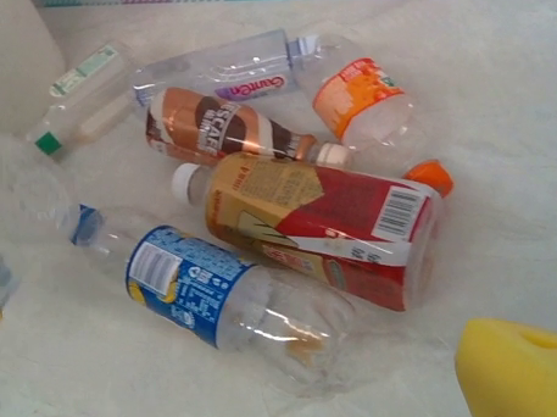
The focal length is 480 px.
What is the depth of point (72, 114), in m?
0.476
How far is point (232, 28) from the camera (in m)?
0.541
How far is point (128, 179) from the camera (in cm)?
44.4
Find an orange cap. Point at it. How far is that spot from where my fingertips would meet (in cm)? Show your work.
Where the fingertips would meet: at (216, 346), depth ≈ 9.3 cm
Orange cap: at (429, 173), depth ≈ 30.7 cm
Ahead = object depth - fingertip depth = 30.7 - 9.3 = 21.4 cm
Right of the fingertips ≈ 14.1 cm
Down from the fingertips ≈ -3.0 cm
Total distance = sqrt(ahead^2 + right^2 + down^2) = sqrt(21.4^2 + 14.1^2 + (-3.0)^2) = 25.8 cm
